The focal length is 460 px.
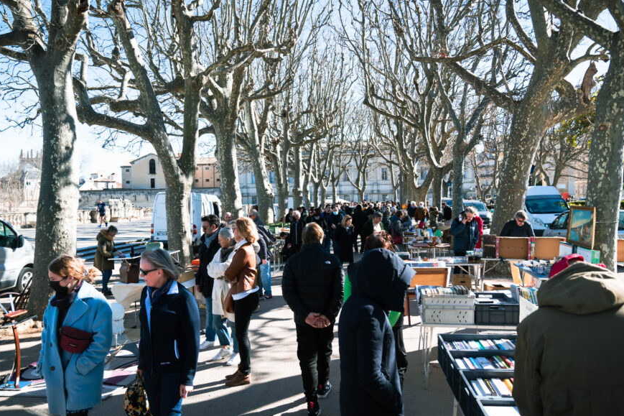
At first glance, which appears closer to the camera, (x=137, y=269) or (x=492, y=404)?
(x=492, y=404)

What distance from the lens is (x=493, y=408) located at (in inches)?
104

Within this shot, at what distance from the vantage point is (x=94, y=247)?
20.4 metres

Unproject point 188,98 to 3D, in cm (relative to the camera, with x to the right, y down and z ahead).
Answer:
(-296, -262, 1101)

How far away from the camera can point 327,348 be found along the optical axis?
4.40m

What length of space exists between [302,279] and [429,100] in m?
14.7

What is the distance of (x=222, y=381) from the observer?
512 centimetres

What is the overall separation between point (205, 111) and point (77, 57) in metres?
4.10

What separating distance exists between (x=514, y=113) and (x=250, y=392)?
8.29m

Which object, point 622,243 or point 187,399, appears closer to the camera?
point 187,399

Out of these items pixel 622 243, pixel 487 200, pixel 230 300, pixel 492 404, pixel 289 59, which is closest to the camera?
pixel 492 404

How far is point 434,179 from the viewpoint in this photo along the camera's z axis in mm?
23109

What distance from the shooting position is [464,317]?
4656 mm

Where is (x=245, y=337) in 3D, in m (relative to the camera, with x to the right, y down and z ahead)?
(-0.73, 1.40, 5.00)

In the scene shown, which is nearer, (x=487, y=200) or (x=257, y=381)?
(x=257, y=381)

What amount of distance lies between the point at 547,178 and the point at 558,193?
20.1m

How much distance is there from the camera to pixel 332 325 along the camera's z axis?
4259 millimetres

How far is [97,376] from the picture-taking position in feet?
10.7

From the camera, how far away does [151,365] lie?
3107 mm

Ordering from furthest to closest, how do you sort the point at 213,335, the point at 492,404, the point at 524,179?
1. the point at 524,179
2. the point at 213,335
3. the point at 492,404

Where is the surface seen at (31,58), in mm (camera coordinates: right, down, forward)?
(-4440, -2369, 7266)

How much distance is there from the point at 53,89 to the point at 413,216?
16.9 m

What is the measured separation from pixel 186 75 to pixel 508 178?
7.86 meters
